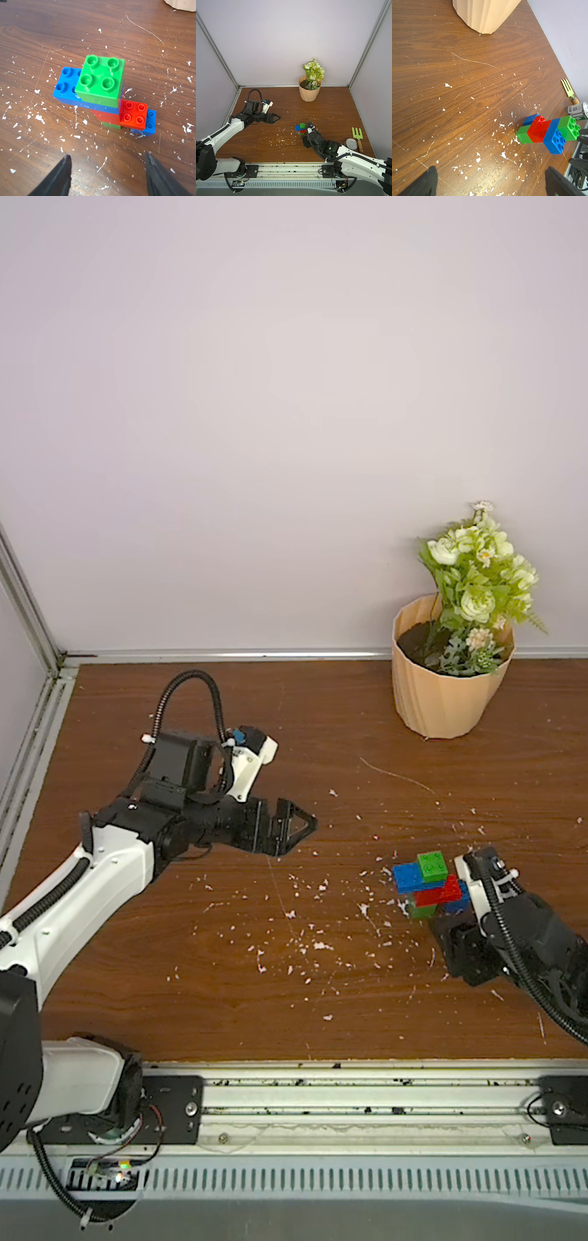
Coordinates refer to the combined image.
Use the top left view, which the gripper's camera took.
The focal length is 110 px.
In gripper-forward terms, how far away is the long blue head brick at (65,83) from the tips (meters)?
0.036 meters.
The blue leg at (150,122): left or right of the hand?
That's right.
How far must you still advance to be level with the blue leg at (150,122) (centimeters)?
6.1 centimeters forward.
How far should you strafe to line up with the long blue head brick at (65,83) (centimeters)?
For the long blue head brick at (65,83): 3.8 centimeters left.
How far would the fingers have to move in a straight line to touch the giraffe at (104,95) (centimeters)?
About 5.7 centimeters.
